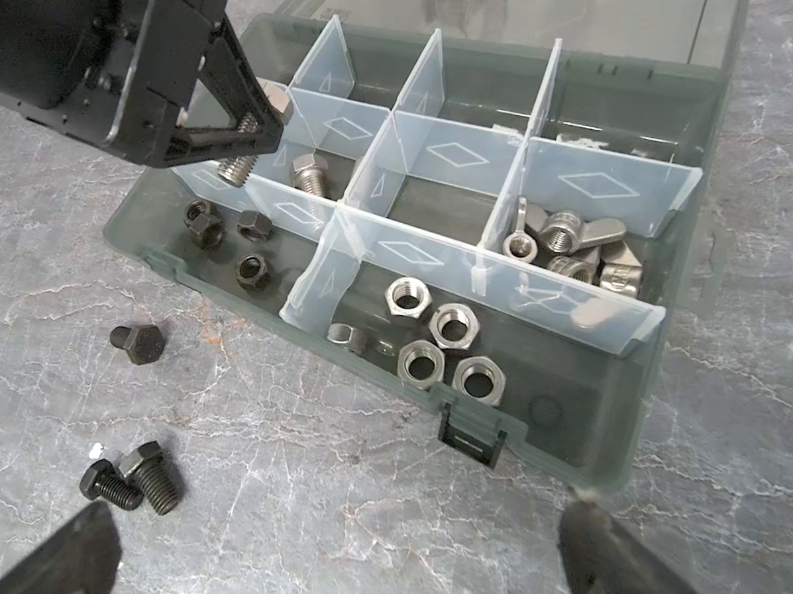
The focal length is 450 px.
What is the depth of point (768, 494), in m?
0.183
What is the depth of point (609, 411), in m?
0.206
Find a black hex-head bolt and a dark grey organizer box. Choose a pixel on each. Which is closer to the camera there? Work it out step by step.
Black hex-head bolt: pixel (142, 467), depth: about 24.4 cm
Dark grey organizer box: pixel (482, 90), depth: about 29.1 cm
Depths: 24.4 < 29.1
Closer: black hex-head bolt
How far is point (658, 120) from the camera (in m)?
0.249
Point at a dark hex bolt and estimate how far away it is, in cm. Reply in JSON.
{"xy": [142, 341], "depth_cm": 28.1}
